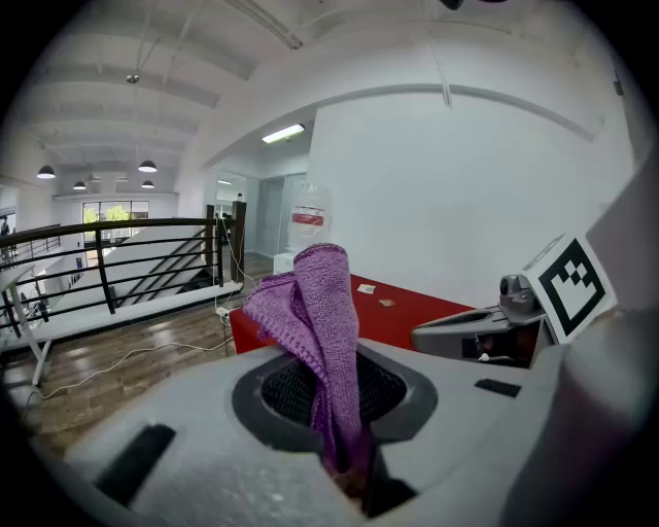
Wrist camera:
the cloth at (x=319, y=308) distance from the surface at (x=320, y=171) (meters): 1.3
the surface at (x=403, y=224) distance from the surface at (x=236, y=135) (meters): 2.5
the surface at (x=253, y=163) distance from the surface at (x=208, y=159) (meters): 1.8
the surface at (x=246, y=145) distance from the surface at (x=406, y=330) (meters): 2.8
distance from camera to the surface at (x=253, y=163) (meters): 3.7
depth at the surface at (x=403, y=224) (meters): 0.9
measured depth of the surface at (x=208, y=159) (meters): 2.1
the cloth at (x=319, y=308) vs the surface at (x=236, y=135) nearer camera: cloth at (x=319, y=308)
